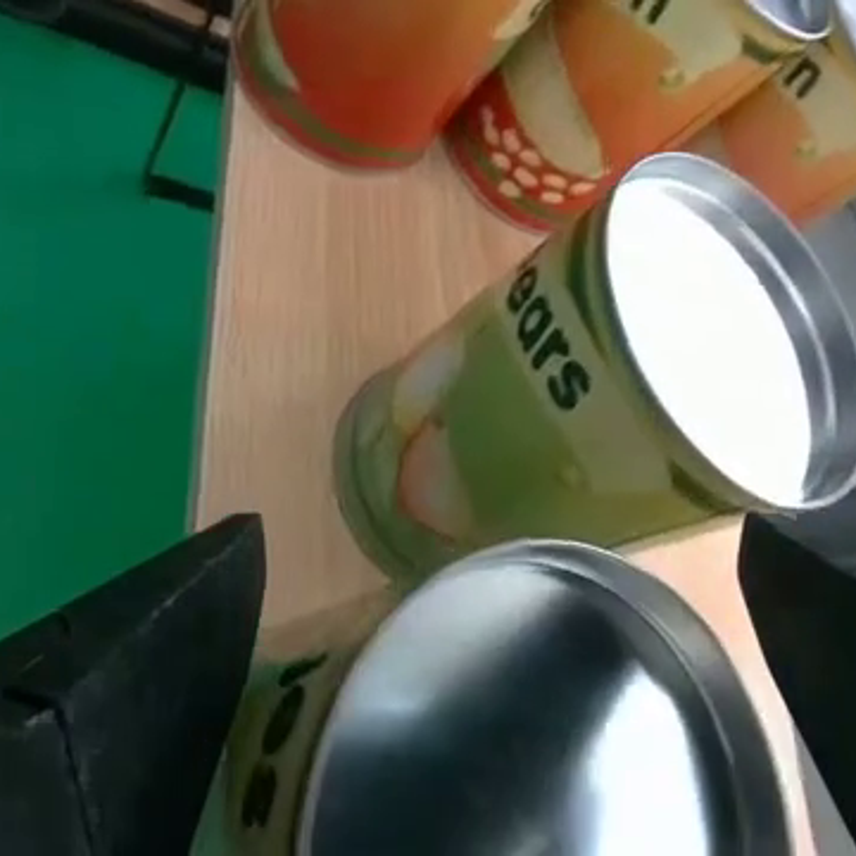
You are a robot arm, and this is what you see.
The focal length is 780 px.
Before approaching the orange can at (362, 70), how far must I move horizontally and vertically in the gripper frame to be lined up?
3.3 centimeters to the left, 7.2 centimeters up.

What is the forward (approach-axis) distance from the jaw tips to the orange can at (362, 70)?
12.0 centimeters.

